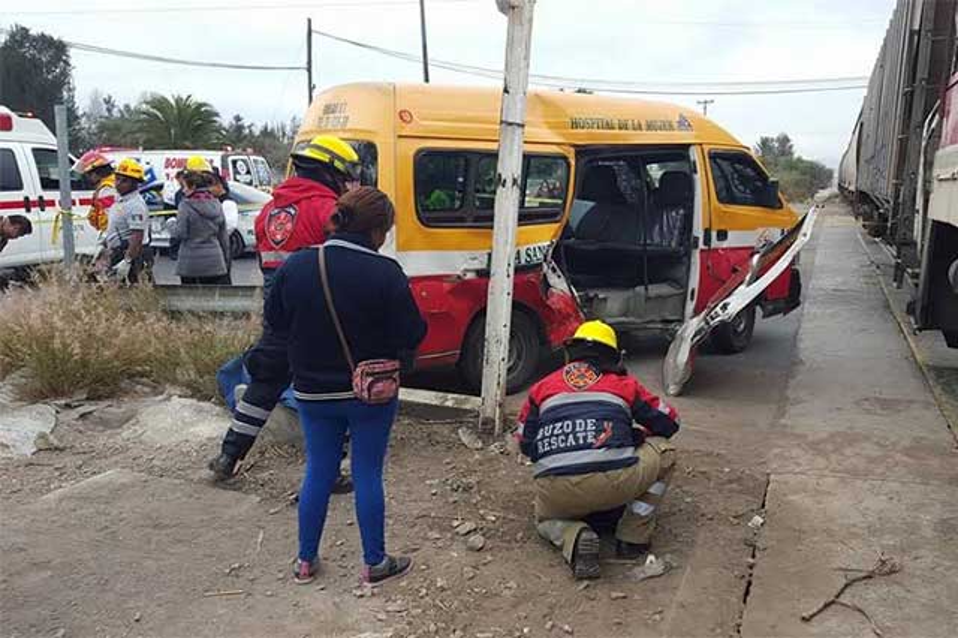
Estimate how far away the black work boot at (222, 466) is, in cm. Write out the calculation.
Endpoints: (208, 465), (240, 465)
Real size ~ 16.5 cm
Size in the image = 240 - 208 = 32 px
Focal length ~ 870 px
Distance = focal length * real size / size in the image = 870 * 16.5 / 32 = 448.6 cm
